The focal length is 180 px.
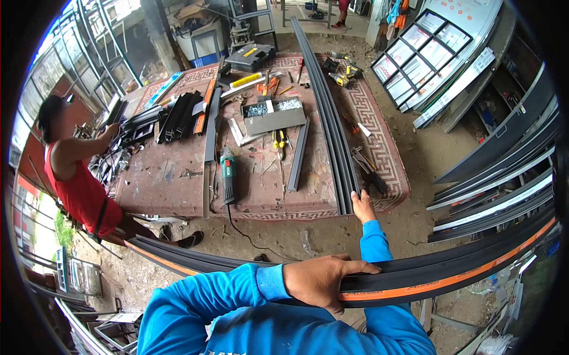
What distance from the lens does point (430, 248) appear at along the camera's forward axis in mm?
1235

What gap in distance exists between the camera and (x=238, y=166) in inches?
31.78

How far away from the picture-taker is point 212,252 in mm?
1360

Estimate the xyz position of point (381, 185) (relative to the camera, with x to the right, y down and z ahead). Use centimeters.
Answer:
(42.3, 3.0, 74.7)

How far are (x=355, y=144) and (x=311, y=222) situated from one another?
32.06 inches

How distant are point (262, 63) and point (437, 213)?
2077 millimetres

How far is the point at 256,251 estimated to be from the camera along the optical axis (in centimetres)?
133.8

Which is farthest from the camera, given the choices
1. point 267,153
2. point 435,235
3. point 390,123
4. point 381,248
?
point 390,123

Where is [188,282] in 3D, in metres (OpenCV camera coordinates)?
(-0.171, 0.178, 0.240)

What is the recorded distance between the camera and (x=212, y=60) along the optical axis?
215.4cm

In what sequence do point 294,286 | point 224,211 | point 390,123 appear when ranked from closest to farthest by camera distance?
1. point 294,286
2. point 224,211
3. point 390,123

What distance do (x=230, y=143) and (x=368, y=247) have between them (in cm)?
75.7

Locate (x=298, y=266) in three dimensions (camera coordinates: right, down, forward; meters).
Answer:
(0.015, 0.132, 0.253)

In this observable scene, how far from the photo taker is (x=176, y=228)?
1440mm

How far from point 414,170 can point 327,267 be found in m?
1.82

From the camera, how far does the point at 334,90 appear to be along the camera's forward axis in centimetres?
100.5

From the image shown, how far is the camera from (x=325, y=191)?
75.5 cm

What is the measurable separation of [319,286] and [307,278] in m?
0.02

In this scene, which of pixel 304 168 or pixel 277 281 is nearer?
pixel 277 281

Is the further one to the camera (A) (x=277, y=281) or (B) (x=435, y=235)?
(B) (x=435, y=235)

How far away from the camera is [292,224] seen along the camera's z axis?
1.44 m

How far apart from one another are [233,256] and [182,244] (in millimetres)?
443

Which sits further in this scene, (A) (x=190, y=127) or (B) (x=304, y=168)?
(A) (x=190, y=127)
